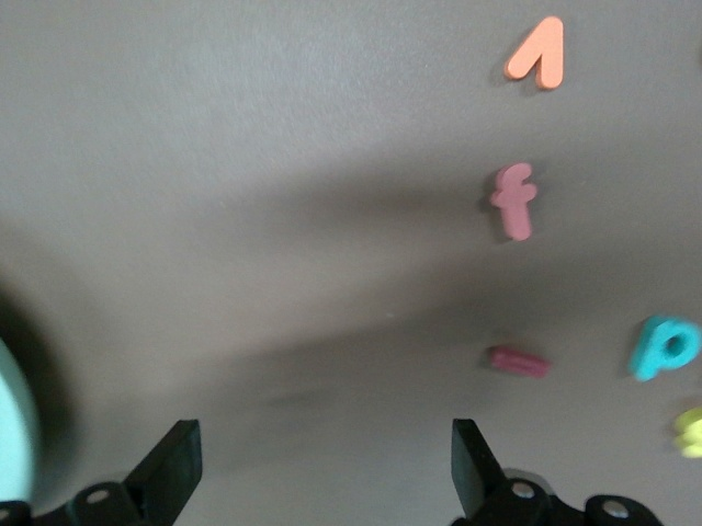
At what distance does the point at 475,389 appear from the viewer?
21.5 centimetres

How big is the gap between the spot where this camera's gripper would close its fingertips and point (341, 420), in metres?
0.058

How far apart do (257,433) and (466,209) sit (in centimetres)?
15.5

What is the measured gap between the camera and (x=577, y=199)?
0.188 meters

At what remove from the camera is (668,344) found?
0.206 metres

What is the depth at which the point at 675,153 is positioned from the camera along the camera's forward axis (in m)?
0.182

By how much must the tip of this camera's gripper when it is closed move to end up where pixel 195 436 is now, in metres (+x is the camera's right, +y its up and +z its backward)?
(-0.045, 0.004, 0.018)

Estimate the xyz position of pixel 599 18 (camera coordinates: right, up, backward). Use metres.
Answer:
(0.098, 0.100, -0.168)

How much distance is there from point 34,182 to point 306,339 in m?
0.140

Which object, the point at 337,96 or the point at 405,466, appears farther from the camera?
the point at 405,466

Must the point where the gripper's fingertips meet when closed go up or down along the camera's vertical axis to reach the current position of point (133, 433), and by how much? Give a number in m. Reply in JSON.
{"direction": "down", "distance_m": 0.025}

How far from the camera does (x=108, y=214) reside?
19.0 cm

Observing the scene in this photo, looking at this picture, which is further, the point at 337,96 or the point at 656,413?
the point at 656,413

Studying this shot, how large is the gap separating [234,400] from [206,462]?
1.69 inches

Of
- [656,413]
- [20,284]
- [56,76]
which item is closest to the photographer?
[56,76]

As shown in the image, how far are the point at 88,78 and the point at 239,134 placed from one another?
0.065 metres

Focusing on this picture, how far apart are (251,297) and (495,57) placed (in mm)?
148

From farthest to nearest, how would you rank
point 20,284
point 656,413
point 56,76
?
point 656,413 > point 20,284 > point 56,76

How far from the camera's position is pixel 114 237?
193 millimetres

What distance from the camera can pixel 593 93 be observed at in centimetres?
17.6

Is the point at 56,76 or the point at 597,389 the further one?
the point at 597,389

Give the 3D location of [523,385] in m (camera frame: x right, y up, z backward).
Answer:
(0.086, -0.060, -0.214)

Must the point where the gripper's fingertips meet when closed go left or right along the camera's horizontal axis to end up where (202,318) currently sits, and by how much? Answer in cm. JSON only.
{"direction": "left", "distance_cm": 6.3}

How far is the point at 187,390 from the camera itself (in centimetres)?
21.5

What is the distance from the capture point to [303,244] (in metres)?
0.194

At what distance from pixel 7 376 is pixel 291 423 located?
12.8 cm

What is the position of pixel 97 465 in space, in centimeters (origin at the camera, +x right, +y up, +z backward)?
(-13.9, -10.7, -22.7)
